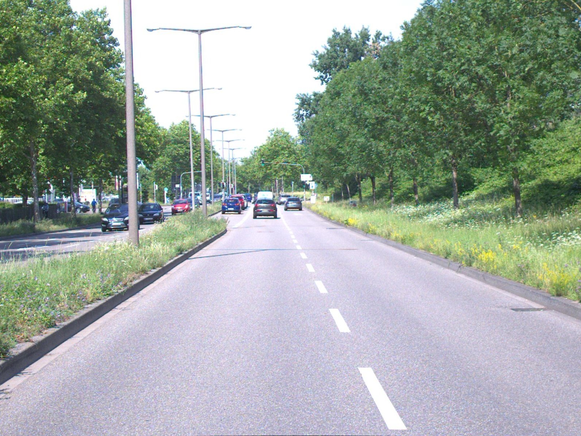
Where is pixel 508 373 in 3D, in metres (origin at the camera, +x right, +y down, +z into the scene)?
(1.89, 1.34, 10.78)

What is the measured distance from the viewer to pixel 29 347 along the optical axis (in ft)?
37.2

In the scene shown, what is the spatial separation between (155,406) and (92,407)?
0.48m

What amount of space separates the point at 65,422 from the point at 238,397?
4.85 feet

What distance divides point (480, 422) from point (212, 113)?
55.2 meters

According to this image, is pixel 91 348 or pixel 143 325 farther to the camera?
pixel 143 325

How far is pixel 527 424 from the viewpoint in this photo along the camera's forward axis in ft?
27.7

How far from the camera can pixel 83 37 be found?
78.8 meters

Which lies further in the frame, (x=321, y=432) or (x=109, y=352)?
(x=109, y=352)

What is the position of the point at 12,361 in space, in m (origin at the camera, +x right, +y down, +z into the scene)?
(-2.32, 1.19, 10.38)

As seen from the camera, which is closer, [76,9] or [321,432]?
[321,432]

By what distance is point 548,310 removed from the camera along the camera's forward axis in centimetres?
1709

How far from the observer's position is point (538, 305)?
1771 centimetres

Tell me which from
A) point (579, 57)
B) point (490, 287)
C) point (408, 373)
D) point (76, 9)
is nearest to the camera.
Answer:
point (408, 373)

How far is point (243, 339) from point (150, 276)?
8.26 m

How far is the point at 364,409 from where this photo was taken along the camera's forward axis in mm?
8978

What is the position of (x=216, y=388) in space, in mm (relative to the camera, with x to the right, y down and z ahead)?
(-590, 1349, 9935)

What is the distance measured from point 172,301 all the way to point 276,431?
10.0 metres

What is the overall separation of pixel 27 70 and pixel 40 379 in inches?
1764

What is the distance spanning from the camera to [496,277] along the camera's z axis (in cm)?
2261

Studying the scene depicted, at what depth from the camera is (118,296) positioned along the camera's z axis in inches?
665

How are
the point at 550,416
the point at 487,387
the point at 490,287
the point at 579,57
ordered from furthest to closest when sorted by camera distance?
the point at 579,57 > the point at 490,287 > the point at 487,387 > the point at 550,416

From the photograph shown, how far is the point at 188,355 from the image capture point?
12.0 meters
